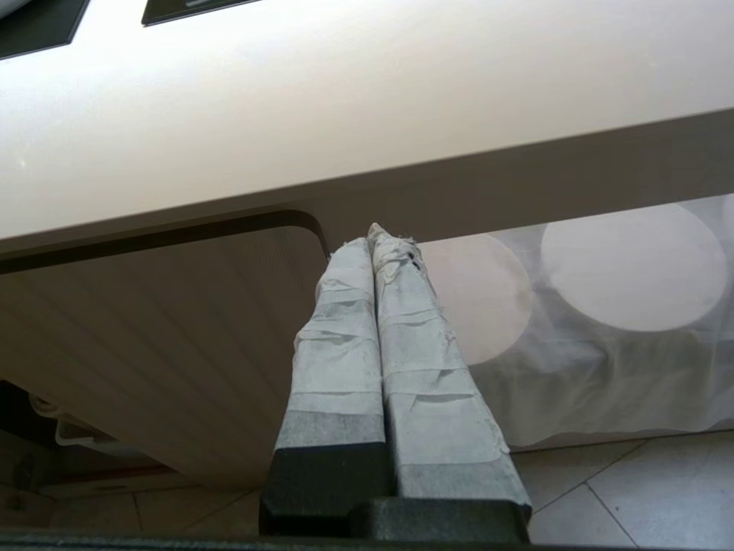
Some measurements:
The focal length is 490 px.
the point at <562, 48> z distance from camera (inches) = 14.4
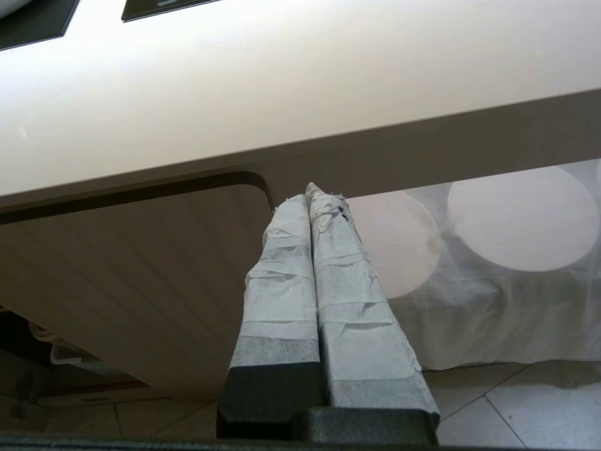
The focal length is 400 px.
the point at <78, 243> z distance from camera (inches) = 15.6
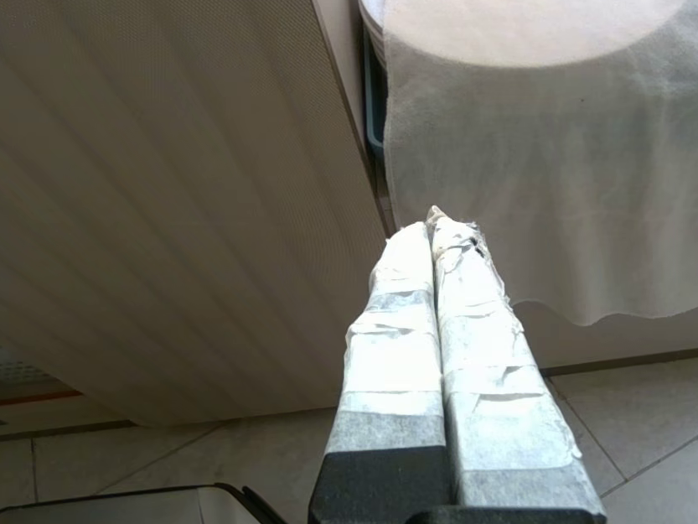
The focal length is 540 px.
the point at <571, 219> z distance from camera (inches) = 15.5
